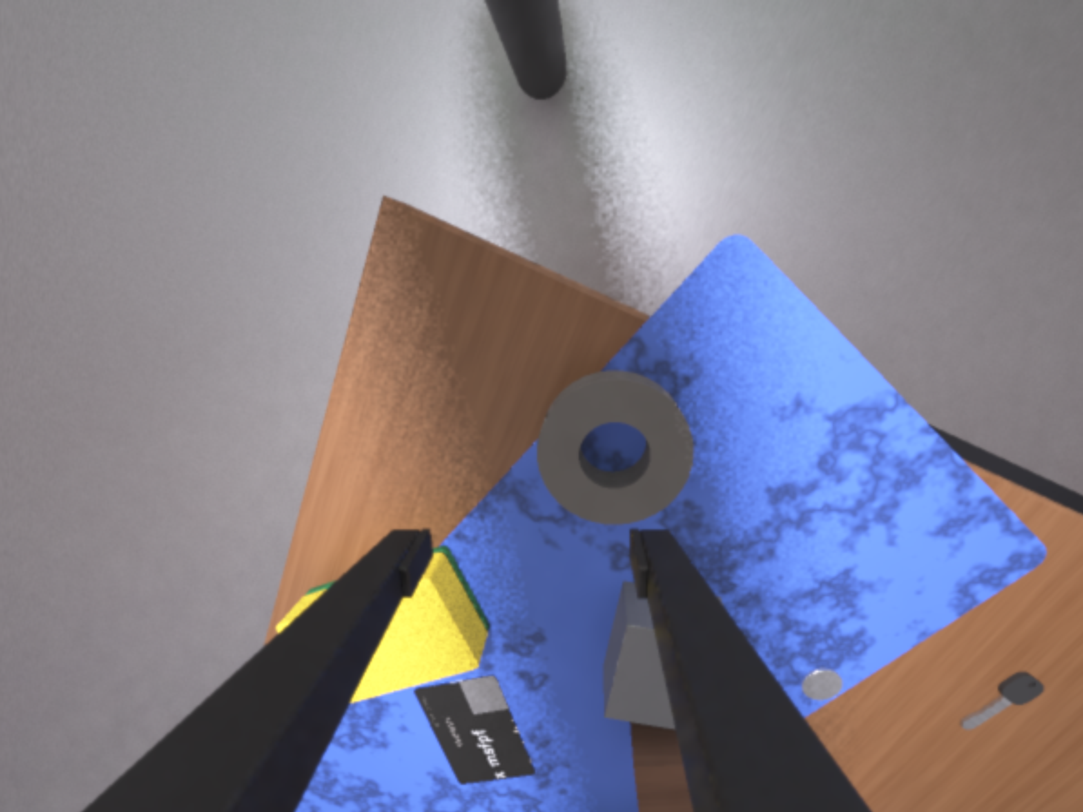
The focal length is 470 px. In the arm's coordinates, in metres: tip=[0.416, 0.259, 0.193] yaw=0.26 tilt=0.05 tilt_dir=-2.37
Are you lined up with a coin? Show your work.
Coin: at (822, 684)
Spot straight below the gripper: (561, 409)
Gap right in the image ~ 0.145 m
Gap up in the image ~ -0.167 m
Image right, in the arm's axes = (cos(yaw), sin(yaw)) = (cos(0.26), sin(0.26)) = (0.966, 0.257)
Image up, in the arm's axes = (-sin(yaw), cos(yaw)) = (-0.257, 0.966)
Move = gap right * image right + gap up * image up = 0.145 * (0.966, 0.257) + (-0.167) * (-0.257, 0.966) = (0.183, -0.124) m
Target = tip + move = (0.416, 0.259) + (0.183, -0.124) = (0.599, 0.135) m
Length of the move = sqrt(0.183**2 + (-0.124)**2) = 0.221 m
Lined up (within 0.02 m)? 0.221 >= 0.02, so no
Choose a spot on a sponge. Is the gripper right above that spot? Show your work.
Sponge: at (423, 631)
Spot straight below the gripper: (561, 409)
Gap right in the image ~ -0.069 m
Gap up in the image ~ -0.111 m
Image right, in the arm's axes = (cos(yaw), sin(yaw)) = (cos(0.26), sin(0.26)) = (0.966, 0.257)
Image up, in the arm's axes = (-sin(yaw), cos(yaw)) = (-0.257, 0.966)
Move = gap right * image right + gap up * image up = -0.069 * (0.966, 0.257) + (-0.111) * (-0.257, 0.966) = (-0.038, -0.125) m
Target = tip + move = (0.416, 0.259) + (-0.038, -0.125) = (0.378, 0.134) m
Length of the move = sqrt((-0.038)**2 + (-0.125)**2) = 0.131 m
Lined up (within 0.02 m)? 0.131 >= 0.02, so no
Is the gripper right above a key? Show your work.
Key: at (1009, 695)
Spot straight below the gripper: (561, 409)
Gap right in the image ~ 0.246 m
Gap up in the image ~ -0.169 m
Image right, in the arm's axes = (cos(yaw), sin(yaw)) = (cos(0.26), sin(0.26)) = (0.966, 0.257)
Image up, in the arm's axes = (-sin(yaw), cos(yaw)) = (-0.257, 0.966)
Move = gap right * image right + gap up * image up = 0.246 * (0.966, 0.257) + (-0.169) * (-0.257, 0.966) = (0.281, -0.100) m
Target = tip + move = (0.416, 0.259) + (0.281, -0.100) = (0.697, 0.159) m
Length of the move = sqrt(0.281**2 + (-0.100)**2) = 0.298 m
Lined up (within 0.02 m)? 0.298 >= 0.02, so no
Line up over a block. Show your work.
Block: at (659, 776)
Spot straight below the gripper: (561, 409)
Gap right in the image ~ 0.049 m
Gap up in the image ~ -0.189 m
Image right, in the arm's axes = (cos(yaw), sin(yaw)) = (cos(0.26), sin(0.26)) = (0.966, 0.257)
Image up, in the arm's axes = (-sin(yaw), cos(yaw)) = (-0.257, 0.966)
Move = gap right * image right + gap up * image up = 0.049 * (0.966, 0.257) + (-0.189) * (-0.257, 0.966) = (0.096, -0.170) m
Target = tip + move = (0.416, 0.259) + (0.096, -0.170) = (0.512, 0.089) m
Length of the move = sqrt(0.096**2 + (-0.170)**2) = 0.195 m
Lined up already (within 0.02 m)? 0.195 >= 0.02, so no
